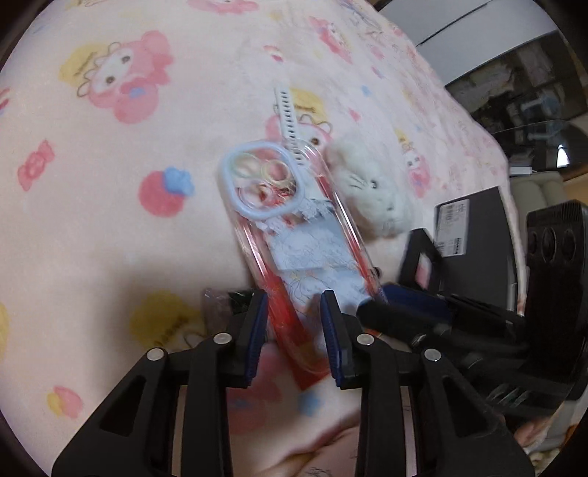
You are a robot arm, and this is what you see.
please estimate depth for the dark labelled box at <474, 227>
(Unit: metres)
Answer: 0.213 metres
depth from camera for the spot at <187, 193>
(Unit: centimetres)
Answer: 11.1 centimetres
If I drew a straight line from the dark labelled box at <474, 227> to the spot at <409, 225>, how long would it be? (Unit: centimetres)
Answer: 12.9 centimetres
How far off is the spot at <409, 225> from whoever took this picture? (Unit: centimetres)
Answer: 17.7 centimetres
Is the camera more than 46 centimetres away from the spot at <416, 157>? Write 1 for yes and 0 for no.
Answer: 0
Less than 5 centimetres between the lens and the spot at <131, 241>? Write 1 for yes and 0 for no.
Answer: 0
